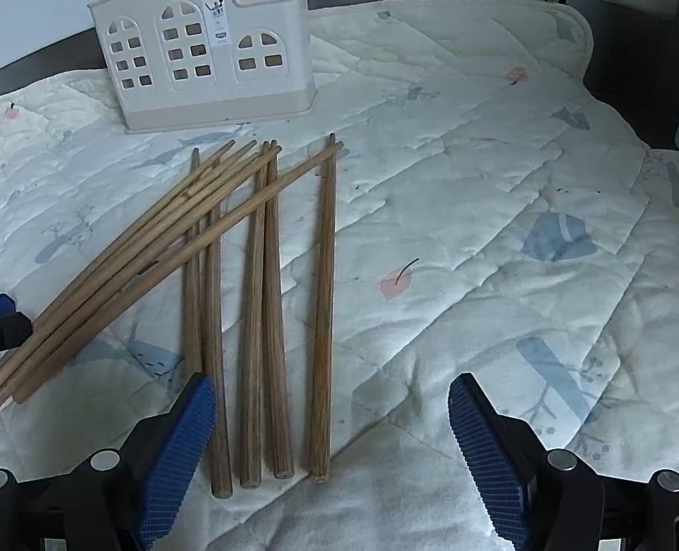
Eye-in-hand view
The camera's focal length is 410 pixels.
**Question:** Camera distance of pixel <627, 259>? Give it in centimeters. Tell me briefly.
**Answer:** Maybe 18.1 centimetres.

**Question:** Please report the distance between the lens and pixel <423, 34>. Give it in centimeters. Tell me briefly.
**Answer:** 35.0 centimetres or so.

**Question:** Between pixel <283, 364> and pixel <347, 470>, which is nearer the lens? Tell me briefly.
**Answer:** Pixel <347, 470> is in front.

